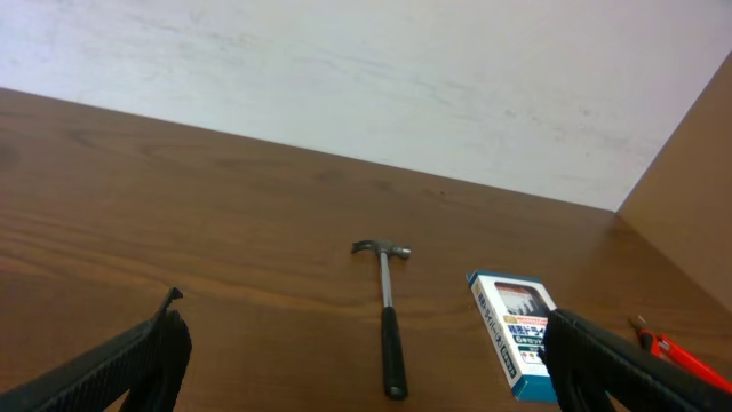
If two balls were rolled at equal speed straight from the camera, one to the black handle at <395, 373> and one to the hammer at <382, 246>, which object would be hit first, the black handle at <395, 373> or the hammer at <382, 246>? the black handle
Counting the pliers at <654, 342> and the black handle at <395, 373>, how many lie further left in the image than the black handle at <395, 373>: one or none? none
If the pliers at <654, 342> and the black handle at <395, 373> were packed in a box in reverse order from how the photo shows them, which side would the black handle at <395, 373> be on, left or right? right
With only the camera's flash lighting them and equally reflective surfaces, which should I tell someone will look brighter, the hammer at <382, 246> or the black handle at <395, 373>? the black handle
